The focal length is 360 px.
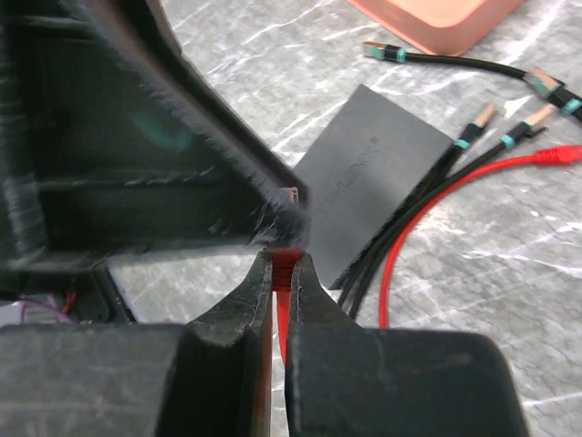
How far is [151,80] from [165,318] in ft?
1.18

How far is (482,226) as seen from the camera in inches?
11.21

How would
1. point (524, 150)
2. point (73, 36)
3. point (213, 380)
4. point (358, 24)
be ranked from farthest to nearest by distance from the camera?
point (358, 24) > point (524, 150) > point (73, 36) > point (213, 380)

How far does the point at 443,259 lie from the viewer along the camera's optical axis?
292 mm

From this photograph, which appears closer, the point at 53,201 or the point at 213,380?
the point at 213,380

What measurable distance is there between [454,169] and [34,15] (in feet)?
0.95

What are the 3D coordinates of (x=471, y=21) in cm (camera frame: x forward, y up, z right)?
(28.7, 15.8, 14.1)

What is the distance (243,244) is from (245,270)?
265 millimetres

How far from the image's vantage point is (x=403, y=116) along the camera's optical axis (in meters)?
0.30

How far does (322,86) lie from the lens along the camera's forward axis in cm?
36.7

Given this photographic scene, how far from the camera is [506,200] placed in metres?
0.28

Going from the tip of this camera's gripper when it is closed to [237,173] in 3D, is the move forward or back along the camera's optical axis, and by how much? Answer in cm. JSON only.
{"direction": "back", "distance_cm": 4.8}

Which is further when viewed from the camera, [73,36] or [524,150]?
[524,150]

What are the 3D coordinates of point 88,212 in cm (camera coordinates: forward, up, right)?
(9.9, 0.1, -5.8)

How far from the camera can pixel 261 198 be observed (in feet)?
0.34

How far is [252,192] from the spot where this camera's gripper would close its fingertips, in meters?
0.05

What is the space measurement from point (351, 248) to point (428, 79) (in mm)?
169

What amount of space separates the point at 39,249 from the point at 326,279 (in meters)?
0.23

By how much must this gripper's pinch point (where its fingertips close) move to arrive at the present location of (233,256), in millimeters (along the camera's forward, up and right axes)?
(226, -23, -62)

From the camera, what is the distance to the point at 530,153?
27.9 centimetres

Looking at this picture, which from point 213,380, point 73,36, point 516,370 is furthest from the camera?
point 516,370

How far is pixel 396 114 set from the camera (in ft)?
0.99

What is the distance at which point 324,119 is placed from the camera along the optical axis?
1.178 feet

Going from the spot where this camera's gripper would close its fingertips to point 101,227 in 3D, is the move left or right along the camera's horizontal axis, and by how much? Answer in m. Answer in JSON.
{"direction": "left", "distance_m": 0.050}

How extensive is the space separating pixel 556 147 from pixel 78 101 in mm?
315

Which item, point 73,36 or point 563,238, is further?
point 563,238

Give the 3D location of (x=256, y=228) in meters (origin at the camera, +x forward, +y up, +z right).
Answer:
(0.107, -0.004, -0.012)
